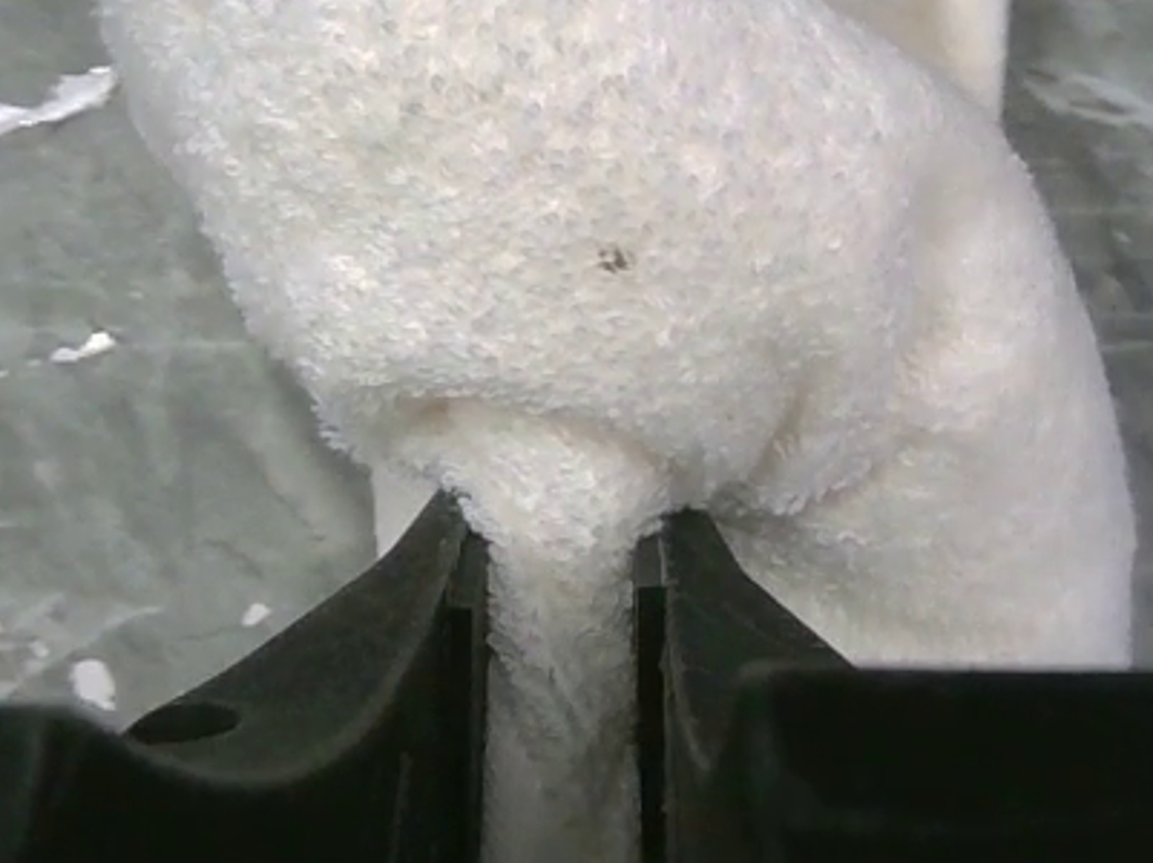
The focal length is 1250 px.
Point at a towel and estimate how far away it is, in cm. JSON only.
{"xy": [553, 47], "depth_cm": 10.5}
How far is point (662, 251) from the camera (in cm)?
10.8
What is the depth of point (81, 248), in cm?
19.0
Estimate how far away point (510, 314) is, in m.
0.110
